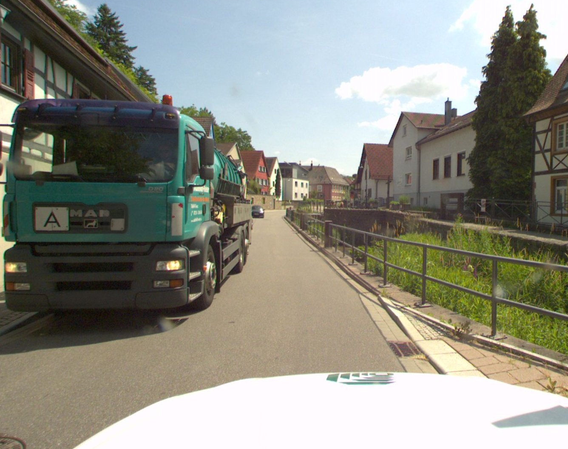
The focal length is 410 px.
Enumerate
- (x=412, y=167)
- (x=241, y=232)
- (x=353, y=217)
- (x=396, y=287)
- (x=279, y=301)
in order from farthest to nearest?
(x=412, y=167)
(x=353, y=217)
(x=241, y=232)
(x=396, y=287)
(x=279, y=301)

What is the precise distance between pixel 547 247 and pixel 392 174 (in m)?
45.2

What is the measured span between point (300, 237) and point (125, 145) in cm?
1749

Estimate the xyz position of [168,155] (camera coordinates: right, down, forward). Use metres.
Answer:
(-1.66, -1.03, 6.64)

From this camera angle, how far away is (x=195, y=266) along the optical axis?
6.30 m

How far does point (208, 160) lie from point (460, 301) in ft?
14.8

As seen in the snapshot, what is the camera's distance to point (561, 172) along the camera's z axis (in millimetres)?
17203

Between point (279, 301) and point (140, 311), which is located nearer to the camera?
point (140, 311)

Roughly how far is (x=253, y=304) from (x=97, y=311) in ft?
7.40

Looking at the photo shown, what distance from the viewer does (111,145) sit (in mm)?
7797

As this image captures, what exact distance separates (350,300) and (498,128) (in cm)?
2049

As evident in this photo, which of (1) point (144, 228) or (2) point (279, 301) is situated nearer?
(1) point (144, 228)

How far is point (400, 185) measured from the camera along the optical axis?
43658mm

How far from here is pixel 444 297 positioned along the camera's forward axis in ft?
22.0

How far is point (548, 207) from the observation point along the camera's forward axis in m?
18.1

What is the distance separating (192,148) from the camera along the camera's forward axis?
641 cm

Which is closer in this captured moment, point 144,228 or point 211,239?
point 144,228

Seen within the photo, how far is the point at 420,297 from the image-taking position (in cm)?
689

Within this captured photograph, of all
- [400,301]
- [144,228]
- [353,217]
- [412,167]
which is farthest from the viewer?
[412,167]

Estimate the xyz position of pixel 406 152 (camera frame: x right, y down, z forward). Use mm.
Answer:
(13214, -7502, 41856)

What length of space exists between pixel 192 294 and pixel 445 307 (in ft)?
13.1

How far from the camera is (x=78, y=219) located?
240 inches

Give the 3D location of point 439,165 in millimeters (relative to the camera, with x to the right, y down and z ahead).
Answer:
(13487, -5002, 33335)
